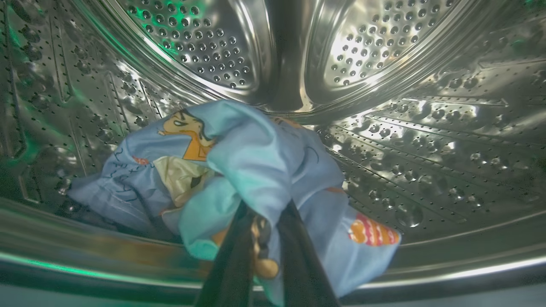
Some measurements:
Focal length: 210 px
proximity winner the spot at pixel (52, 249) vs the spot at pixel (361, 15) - The spot at pixel (52, 249).
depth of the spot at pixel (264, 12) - 23.5 centimeters.
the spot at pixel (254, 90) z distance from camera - 32.9 centimeters.
